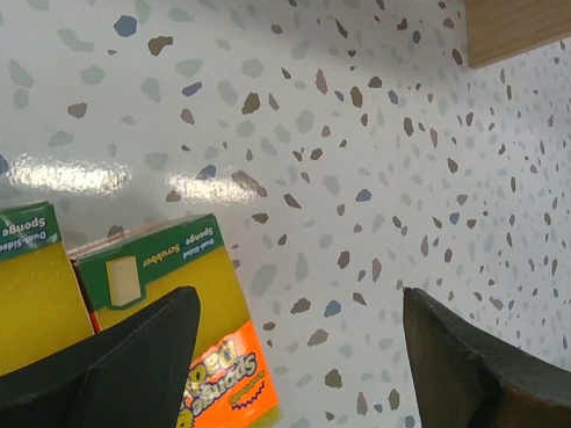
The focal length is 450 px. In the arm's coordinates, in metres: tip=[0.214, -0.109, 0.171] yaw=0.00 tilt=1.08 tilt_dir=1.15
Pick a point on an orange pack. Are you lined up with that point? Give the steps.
Orange pack: pixel (230, 390)
Where the gripper would land, going straight down: (143, 278)
Gap right in the image ≈ 0.025 m
Gap up in the image ≈ -0.056 m
Image right, in the arm's axes = (cos(yaw), sin(yaw)) = (cos(0.00), sin(0.00)) = (1.000, 0.000)
Image up, in the arm's axes = (-sin(yaw), cos(yaw)) = (0.000, 1.000)
Move = gap right × image right + gap up × image up = 0.025 × (1.000, 0.000) + (-0.056) × (0.000, 1.000) = (0.025, -0.056) m
New position = tip + move = (0.214, -0.109) + (0.025, -0.056) = (0.239, -0.165) m
Distance to move = √(0.025² + (-0.056)²) = 0.061 m
Lined up (within 0.02 m)? 0.061 ≥ 0.02, so no
